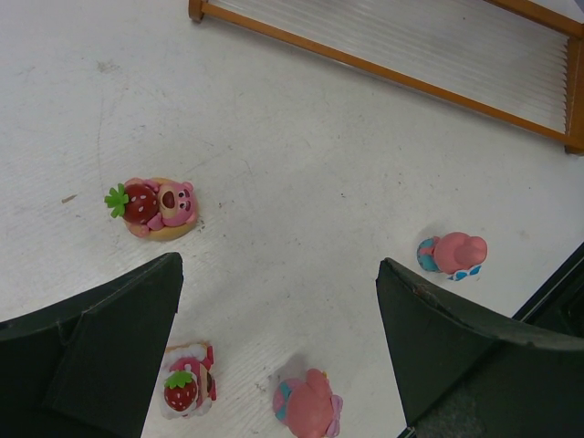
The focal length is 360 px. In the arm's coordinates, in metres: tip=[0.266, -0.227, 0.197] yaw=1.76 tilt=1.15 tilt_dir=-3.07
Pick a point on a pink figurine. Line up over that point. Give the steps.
Pink figurine: pixel (307, 406)
Going straight down, the gripper lands at: (234, 289)
Offset right in the image ≈ 0.054 m
Offset up in the image ≈ -0.088 m
Image right, in the arm's axes = (cos(yaw), sin(yaw)) = (cos(1.76), sin(1.76)) = (-0.188, 0.982)
Image up, in the arm's axes = (-sin(yaw), cos(yaw)) = (-0.982, -0.188)
Move = offset right × image right + offset up × image up = 0.054 × (-0.188, 0.982) + (-0.088) × (-0.982, -0.188) = (0.076, 0.070) m
Goal = tip + move = (0.266, -0.227) + (0.076, 0.070) = (0.342, -0.157) m
Length of the move = √(0.076² + 0.070²) = 0.103 m
Lined up to begin with (within 0.02 m)? 0.103 ≥ 0.02, so no
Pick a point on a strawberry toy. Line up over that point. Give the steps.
Strawberry toy: pixel (179, 385)
Going straight down, the gripper lands at: (234, 289)
Offset right in the image ≈ -0.039 m
Offset up in the image ≈ -0.067 m
Image right, in the arm's axes = (cos(yaw), sin(yaw)) = (cos(1.76), sin(1.76)) = (-0.188, 0.982)
Image up, in the arm's axes = (-sin(yaw), cos(yaw)) = (-0.982, -0.188)
Move = offset right × image right + offset up × image up = -0.039 × (-0.188, 0.982) + (-0.067) × (-0.982, -0.188) = (0.073, -0.026) m
Goal = tip + move = (0.266, -0.227) + (0.073, -0.026) = (0.339, -0.253) m
Length of the move = √(0.073² + (-0.026)²) = 0.077 m
Lined up to begin with (within 0.02 m)? 0.077 ≥ 0.02, so no
